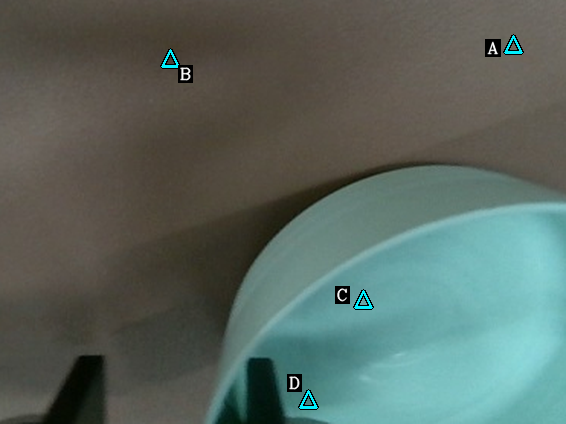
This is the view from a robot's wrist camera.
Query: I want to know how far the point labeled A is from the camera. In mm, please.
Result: about 141 mm
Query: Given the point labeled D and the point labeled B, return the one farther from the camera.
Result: the point labeled D
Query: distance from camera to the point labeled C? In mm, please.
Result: about 172 mm
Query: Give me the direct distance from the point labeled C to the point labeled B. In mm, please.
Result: about 87 mm
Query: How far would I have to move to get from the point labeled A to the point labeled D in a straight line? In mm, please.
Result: about 114 mm
